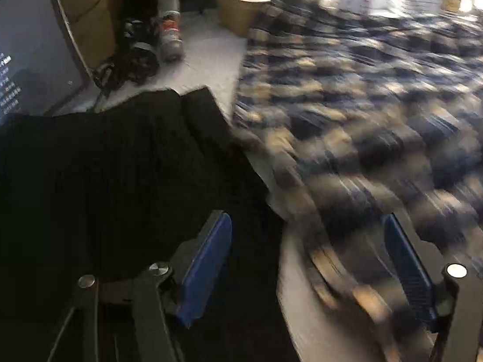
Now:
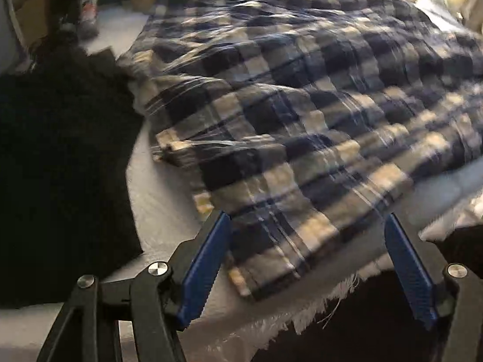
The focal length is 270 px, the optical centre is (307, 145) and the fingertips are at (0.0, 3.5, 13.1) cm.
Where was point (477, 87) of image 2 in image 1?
out of view
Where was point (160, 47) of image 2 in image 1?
[294, 121]
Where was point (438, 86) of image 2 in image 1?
out of view
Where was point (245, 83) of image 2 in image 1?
[409, 190]
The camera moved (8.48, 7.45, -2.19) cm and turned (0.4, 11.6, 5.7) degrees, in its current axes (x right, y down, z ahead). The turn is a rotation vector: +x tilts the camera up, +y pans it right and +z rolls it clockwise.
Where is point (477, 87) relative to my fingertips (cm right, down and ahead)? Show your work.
In image 1: out of view, so can't triangulate
Depth by eye ≈ 25.1 cm
Right of the camera ≈ 18.8 cm
Down from the camera ≈ -6.4 cm
Offset = (right, down, depth) - fingertips = (18.8, -6.4, 25.1) - (0.0, 3.5, 13.1) = (18.8, -9.9, 12.0) cm
Between the fingers? no
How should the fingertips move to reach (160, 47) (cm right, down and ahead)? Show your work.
In image 1: (294, 121)
Lens distortion: too large to triangulate
Depth by eye ≈ 20.9 cm
Right of the camera ≈ -13.4 cm
Down from the camera ≈ -9.0 cm
Offset = (right, down, depth) - fingertips = (-13.4, -9.0, 20.9) - (0.0, 3.5, 13.1) = (-13.4, -12.5, 7.8) cm
Between the fingers? no
